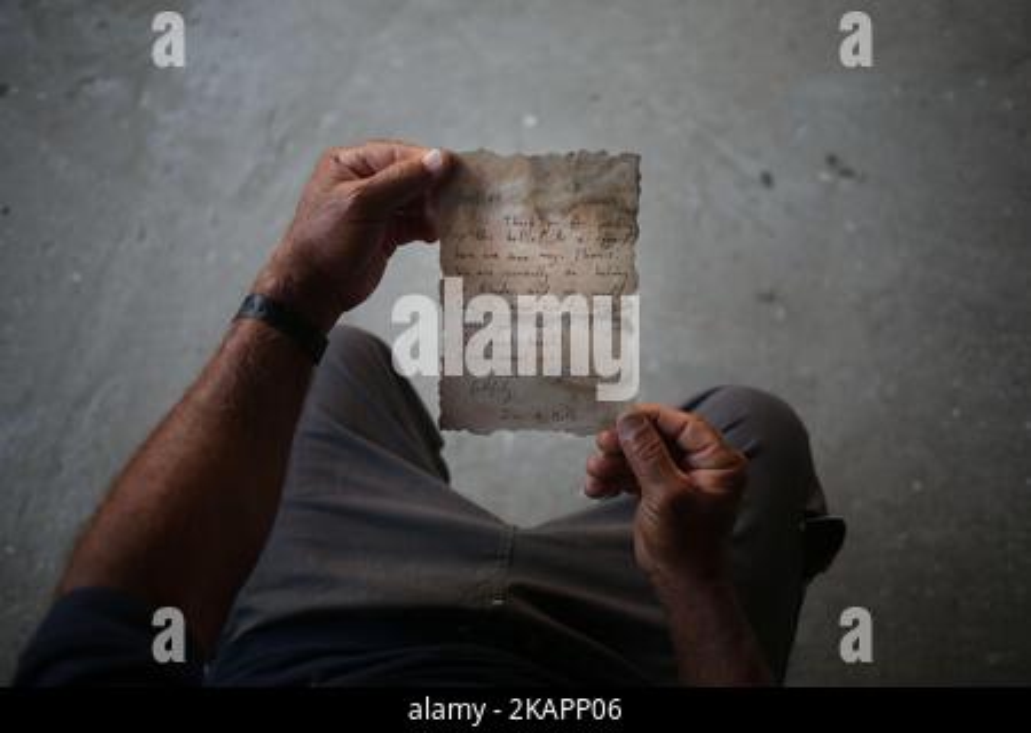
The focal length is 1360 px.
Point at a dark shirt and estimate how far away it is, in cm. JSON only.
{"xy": [257, 658], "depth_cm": 88.0}
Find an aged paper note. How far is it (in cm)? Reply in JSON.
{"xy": [537, 259], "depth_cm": 86.4}
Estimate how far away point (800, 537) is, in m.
0.941
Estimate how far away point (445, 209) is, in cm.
86.0
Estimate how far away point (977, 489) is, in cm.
120.9
